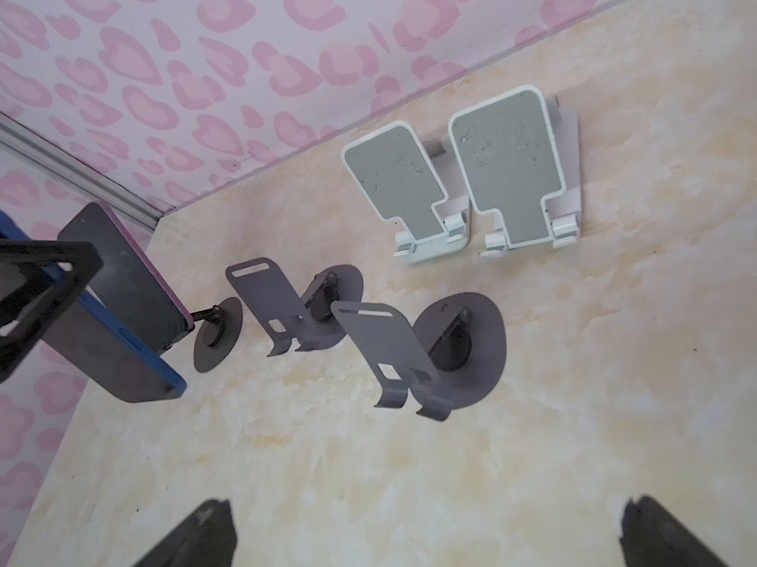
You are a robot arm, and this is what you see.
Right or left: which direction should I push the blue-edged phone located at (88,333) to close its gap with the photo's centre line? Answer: Right
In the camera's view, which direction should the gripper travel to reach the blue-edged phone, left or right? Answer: Left
